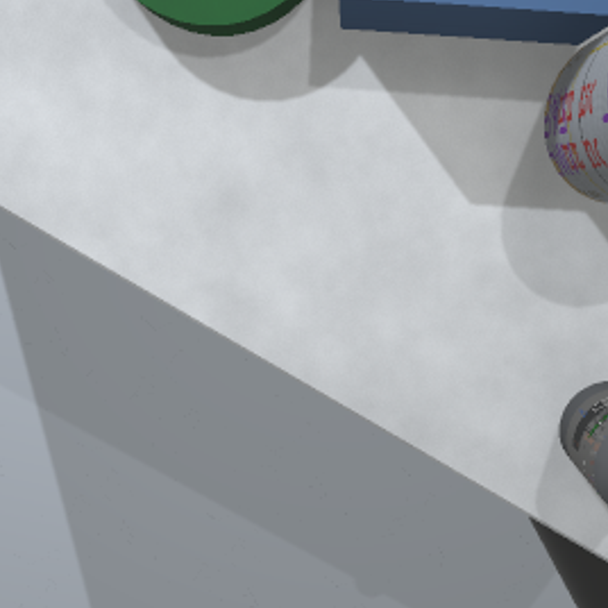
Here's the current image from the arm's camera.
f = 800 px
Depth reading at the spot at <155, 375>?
about 46 inches
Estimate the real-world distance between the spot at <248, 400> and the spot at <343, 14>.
about 34 inches
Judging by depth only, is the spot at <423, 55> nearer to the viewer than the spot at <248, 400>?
yes
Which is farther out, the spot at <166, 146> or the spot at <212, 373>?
the spot at <212, 373>
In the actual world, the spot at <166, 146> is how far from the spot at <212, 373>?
about 32 inches
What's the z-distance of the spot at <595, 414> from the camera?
about 14 inches
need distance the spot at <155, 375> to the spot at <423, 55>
about 34 inches
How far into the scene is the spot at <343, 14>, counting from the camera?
about 14 inches
